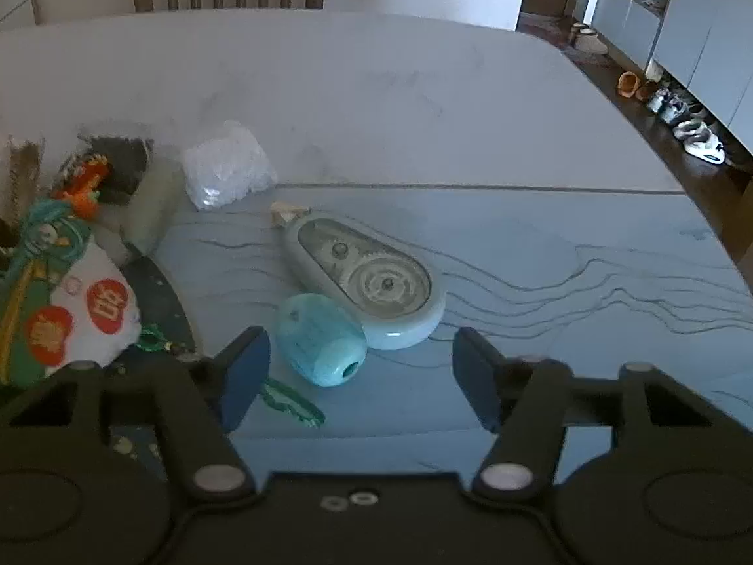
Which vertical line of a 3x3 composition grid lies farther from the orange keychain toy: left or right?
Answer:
right
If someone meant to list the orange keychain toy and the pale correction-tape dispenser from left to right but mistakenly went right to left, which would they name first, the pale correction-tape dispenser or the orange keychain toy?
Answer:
the pale correction-tape dispenser
